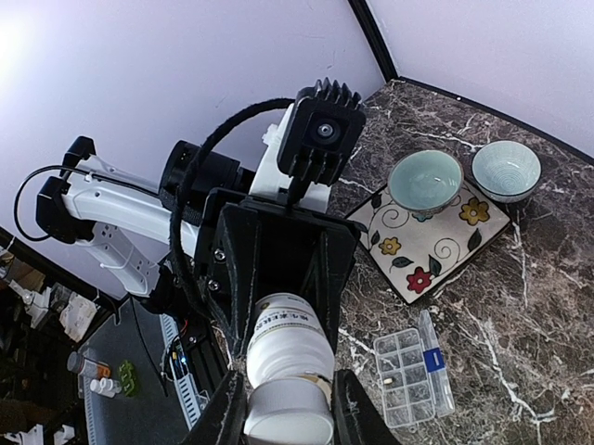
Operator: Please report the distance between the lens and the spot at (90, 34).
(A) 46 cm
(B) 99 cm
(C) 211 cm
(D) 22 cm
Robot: (A) 46 cm
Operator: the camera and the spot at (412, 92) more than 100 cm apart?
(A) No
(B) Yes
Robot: (A) No
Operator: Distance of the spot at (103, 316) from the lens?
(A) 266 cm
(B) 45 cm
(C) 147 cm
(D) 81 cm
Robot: (D) 81 cm
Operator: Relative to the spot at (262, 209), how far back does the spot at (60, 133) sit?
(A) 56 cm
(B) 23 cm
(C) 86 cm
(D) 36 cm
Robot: (D) 36 cm
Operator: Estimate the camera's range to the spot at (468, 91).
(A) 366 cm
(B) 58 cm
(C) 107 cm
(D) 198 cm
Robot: (B) 58 cm
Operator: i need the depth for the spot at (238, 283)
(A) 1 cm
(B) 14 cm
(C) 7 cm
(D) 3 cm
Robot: (B) 14 cm
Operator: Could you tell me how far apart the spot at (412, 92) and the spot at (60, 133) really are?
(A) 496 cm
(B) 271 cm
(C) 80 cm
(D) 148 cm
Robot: (C) 80 cm
